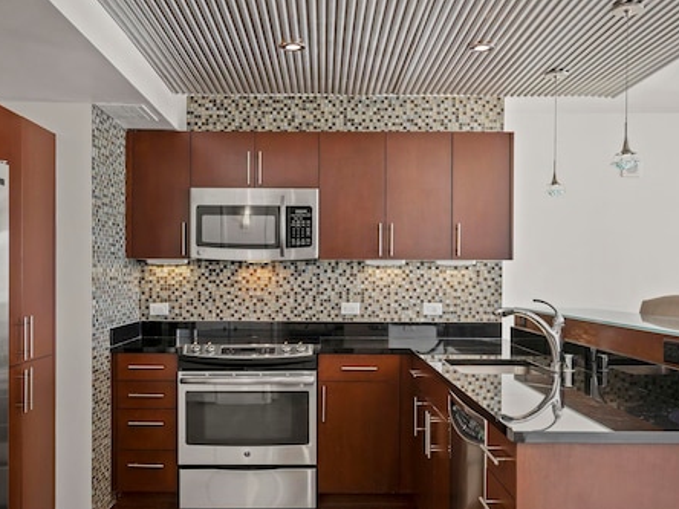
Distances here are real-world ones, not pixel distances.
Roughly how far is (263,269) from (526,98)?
204cm

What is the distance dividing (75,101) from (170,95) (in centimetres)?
76

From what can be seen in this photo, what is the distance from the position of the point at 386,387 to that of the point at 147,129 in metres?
2.12

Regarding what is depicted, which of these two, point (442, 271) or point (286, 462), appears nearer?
point (286, 462)

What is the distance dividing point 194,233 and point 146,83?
104 cm

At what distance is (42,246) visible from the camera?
3.53 m

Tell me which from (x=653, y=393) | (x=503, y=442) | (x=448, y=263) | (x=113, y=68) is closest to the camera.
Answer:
(x=503, y=442)

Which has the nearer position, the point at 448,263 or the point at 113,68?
the point at 113,68

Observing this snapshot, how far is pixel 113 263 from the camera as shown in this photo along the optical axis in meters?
4.27

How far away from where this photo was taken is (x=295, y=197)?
458cm

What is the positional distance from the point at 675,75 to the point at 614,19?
1.32 metres

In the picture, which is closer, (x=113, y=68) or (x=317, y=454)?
(x=113, y=68)

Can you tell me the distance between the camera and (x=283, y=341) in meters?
4.81

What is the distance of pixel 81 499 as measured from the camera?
12.4 feet

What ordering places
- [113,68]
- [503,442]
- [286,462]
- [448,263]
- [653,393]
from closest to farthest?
[503,442] < [653,393] < [113,68] < [286,462] < [448,263]

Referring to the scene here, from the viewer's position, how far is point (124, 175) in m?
4.52

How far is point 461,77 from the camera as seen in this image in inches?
170

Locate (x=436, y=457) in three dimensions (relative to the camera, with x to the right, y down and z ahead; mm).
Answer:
(430, 903, 3327)

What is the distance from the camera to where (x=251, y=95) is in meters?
4.82

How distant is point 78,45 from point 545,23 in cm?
199

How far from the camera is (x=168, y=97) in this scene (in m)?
4.40

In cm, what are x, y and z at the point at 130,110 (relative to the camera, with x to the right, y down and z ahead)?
(-113, -77, 401)

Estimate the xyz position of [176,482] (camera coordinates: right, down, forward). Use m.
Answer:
(-0.92, 1.29, 4.19)
